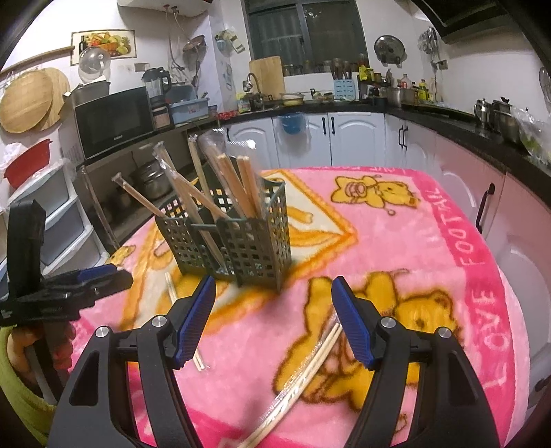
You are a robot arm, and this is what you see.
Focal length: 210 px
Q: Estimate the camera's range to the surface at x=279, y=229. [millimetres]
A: 254 mm
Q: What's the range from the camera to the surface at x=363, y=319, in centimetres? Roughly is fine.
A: 8 cm
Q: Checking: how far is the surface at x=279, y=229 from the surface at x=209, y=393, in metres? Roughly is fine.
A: 0.21 m
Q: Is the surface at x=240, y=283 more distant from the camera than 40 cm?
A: no
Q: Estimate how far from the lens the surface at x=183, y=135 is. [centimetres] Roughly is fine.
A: 163 cm
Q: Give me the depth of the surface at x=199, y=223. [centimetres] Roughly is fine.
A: 27 cm
